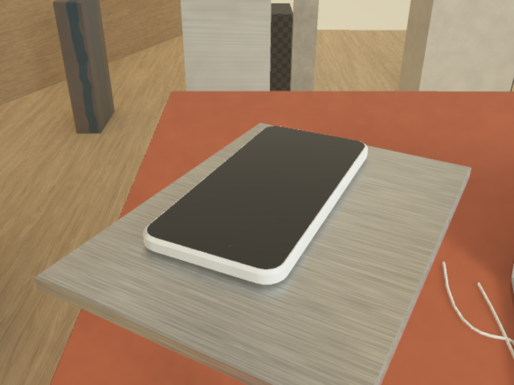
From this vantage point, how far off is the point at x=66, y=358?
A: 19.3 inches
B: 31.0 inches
A
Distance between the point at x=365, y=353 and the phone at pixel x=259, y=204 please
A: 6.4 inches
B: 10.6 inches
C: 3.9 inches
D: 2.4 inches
C
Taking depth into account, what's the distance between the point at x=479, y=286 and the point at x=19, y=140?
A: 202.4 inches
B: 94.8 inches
B
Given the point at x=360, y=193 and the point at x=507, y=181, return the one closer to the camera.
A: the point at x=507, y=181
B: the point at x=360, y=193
B
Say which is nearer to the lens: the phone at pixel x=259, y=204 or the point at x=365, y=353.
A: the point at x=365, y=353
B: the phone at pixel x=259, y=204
A
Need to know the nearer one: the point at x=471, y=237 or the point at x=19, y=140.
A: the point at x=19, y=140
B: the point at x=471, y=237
B
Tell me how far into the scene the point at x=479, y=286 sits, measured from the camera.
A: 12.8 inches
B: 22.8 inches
B
